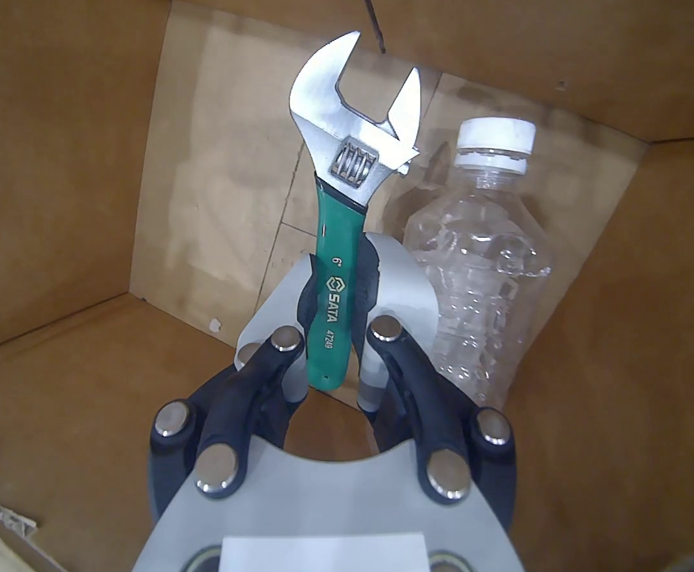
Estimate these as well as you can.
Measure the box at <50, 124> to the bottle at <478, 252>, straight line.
About 9.1 inches.
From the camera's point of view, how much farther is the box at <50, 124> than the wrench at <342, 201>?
About 1.8 inches.
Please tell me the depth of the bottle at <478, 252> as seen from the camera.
About 5.1 inches.
